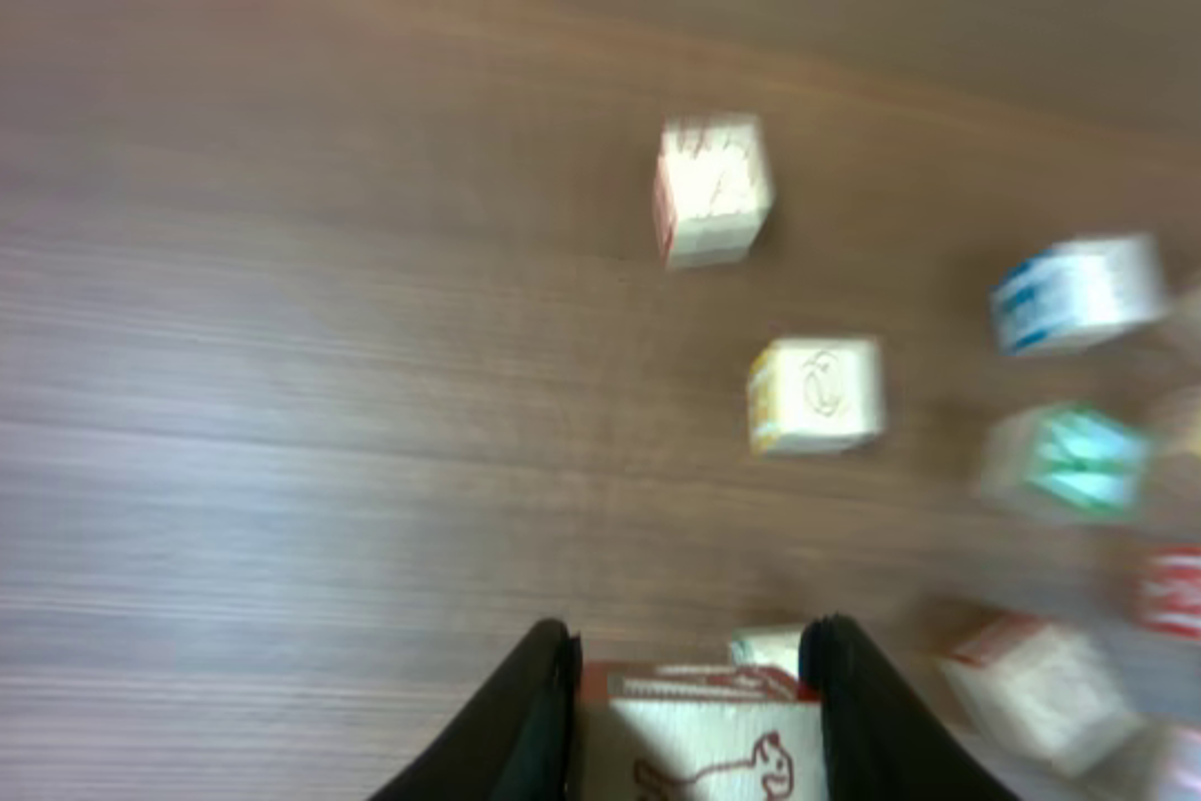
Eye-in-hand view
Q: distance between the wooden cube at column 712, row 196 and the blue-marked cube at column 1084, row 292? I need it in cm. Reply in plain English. Straight-line distance, the wooden cube at column 712, row 196 to the blue-marked cube at column 1084, row 292: 13.8 centimeters.
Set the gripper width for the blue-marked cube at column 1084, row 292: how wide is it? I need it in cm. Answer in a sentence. For the blue-marked cube at column 1084, row 292, the width is 3.9 centimeters.
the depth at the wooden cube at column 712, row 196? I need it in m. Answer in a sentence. In this image, the depth of the wooden cube at column 712, row 196 is roughly 0.246 meters.
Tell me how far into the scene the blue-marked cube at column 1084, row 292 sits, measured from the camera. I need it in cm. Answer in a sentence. The blue-marked cube at column 1084, row 292 is at a depth of 25.8 centimeters.
